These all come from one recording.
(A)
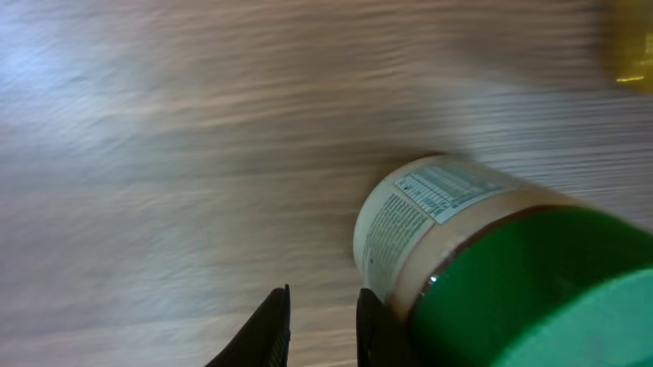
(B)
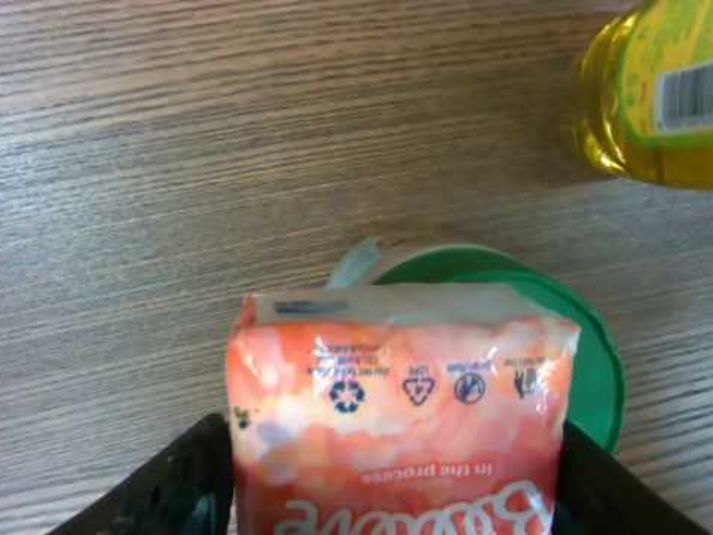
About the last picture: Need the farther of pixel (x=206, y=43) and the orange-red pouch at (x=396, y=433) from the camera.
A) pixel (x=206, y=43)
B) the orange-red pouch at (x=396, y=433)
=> A
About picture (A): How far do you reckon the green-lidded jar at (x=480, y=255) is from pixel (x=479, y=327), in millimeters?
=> 15 mm
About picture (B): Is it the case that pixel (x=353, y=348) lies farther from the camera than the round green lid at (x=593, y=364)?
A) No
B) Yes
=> A
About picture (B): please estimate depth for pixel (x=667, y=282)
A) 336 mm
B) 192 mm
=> B
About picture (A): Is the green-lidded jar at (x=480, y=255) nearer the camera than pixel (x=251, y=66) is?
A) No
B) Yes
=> B
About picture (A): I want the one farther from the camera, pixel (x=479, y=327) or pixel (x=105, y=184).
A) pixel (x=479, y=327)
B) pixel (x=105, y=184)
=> B
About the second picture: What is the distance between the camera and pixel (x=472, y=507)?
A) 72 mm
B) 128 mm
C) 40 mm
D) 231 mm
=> A
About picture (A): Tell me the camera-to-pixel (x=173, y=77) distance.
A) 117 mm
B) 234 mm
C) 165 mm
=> A
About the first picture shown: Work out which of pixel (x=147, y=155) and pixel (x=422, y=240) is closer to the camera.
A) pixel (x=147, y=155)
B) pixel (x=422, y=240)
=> B
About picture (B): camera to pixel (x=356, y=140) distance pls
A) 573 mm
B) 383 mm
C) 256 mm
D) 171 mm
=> D
